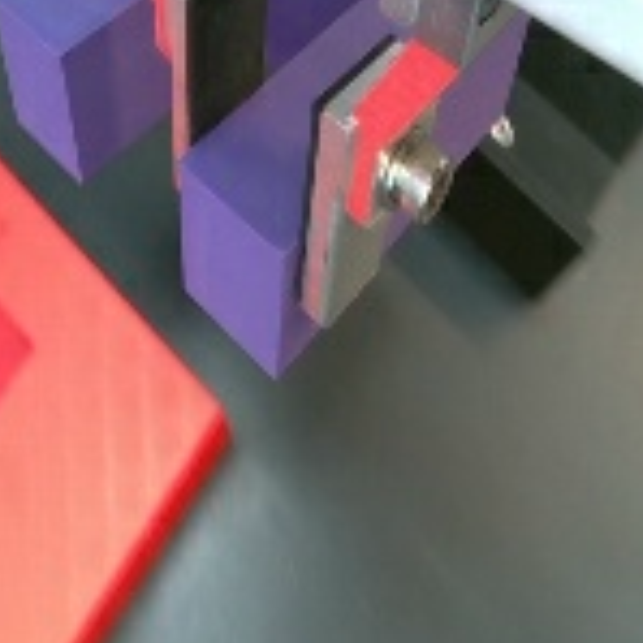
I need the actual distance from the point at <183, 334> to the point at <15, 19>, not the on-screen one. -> 13 cm
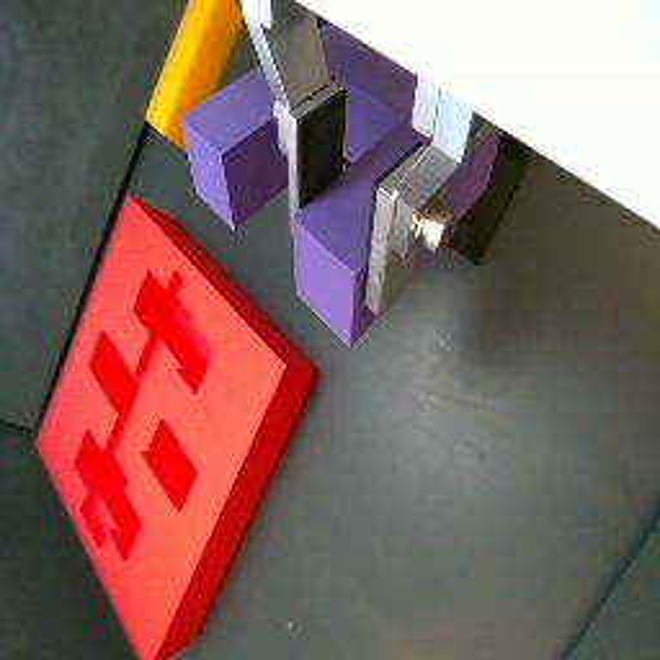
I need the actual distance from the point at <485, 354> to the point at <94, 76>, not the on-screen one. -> 46 cm
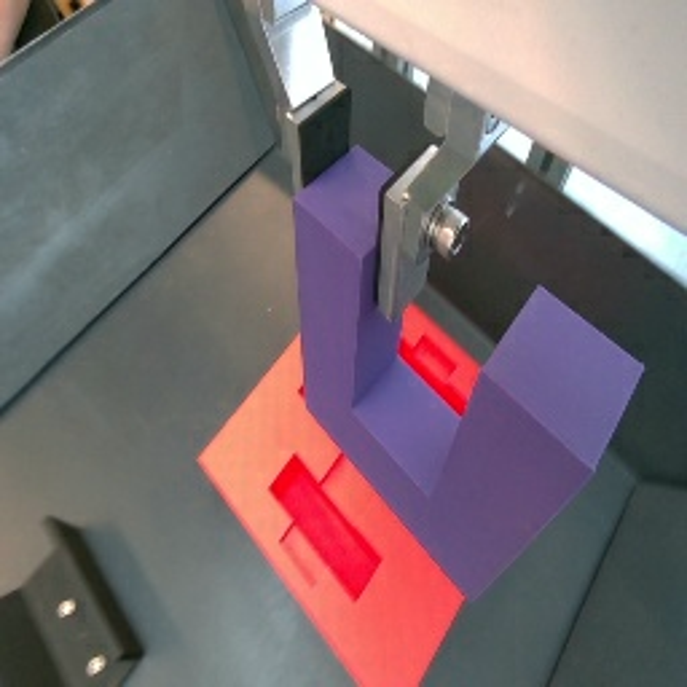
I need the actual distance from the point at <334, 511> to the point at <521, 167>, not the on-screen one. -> 30 cm
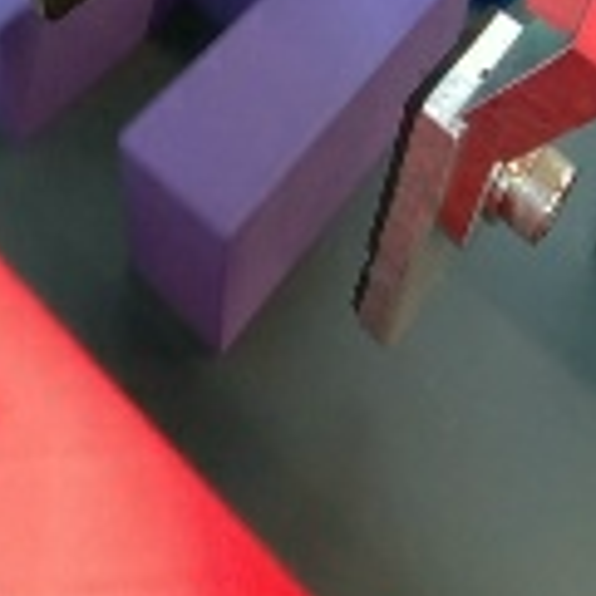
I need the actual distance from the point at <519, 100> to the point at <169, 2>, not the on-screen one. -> 14 cm
